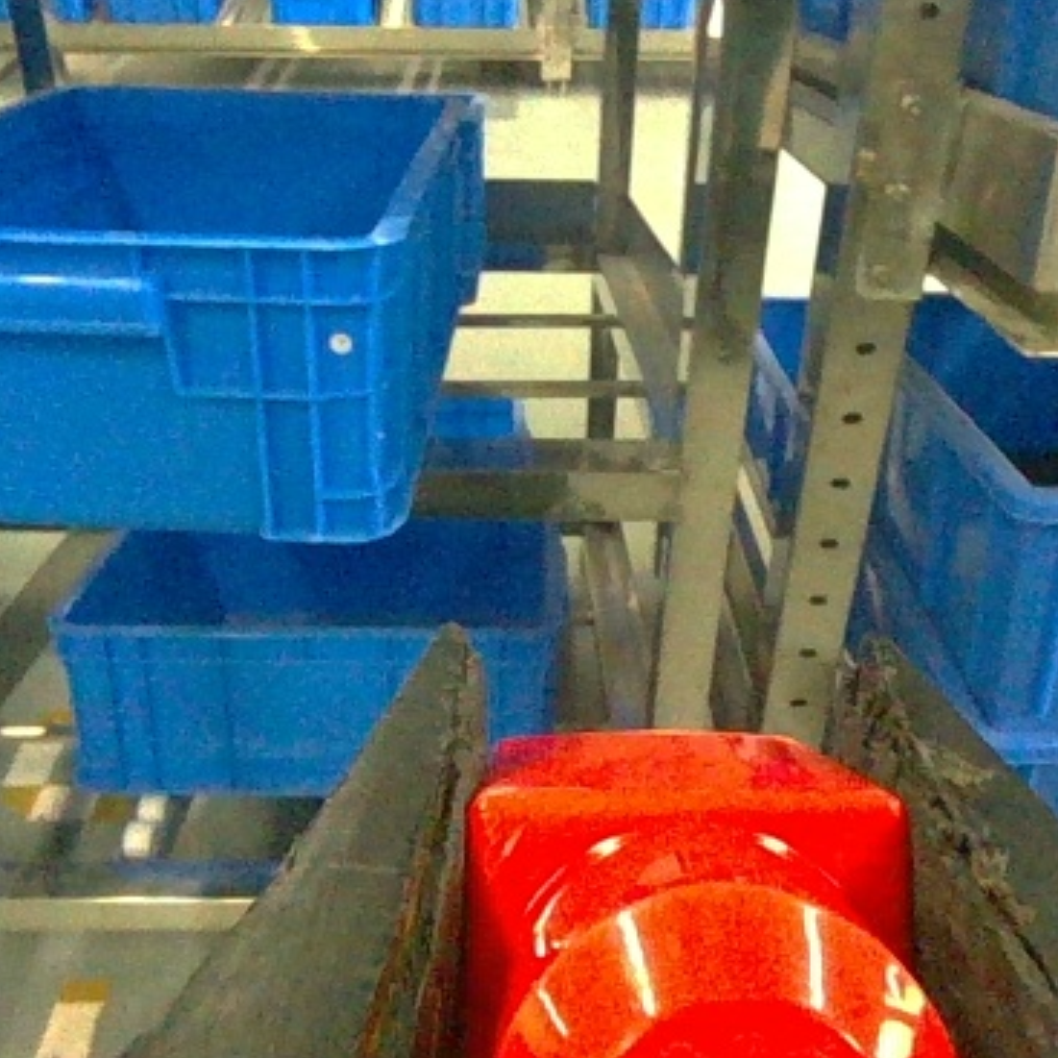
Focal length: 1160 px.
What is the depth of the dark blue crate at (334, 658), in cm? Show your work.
Real size ≈ 40.9 cm
Edges: (67, 672), (556, 648)
Size in the image = √((556 − 67)² + (672 − 648)²) = 490 px
Depth = focal length × real size / size in the image = 1160 × 40.9 / 490 = 96.8 cm
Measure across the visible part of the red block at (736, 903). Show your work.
Real size ≈ 3.0 cm
Edges: (471, 903), (909, 903)
Size in the image = 909 − 471 = 438 px
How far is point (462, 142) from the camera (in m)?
0.839
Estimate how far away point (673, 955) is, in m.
0.065
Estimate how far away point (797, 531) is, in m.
0.778
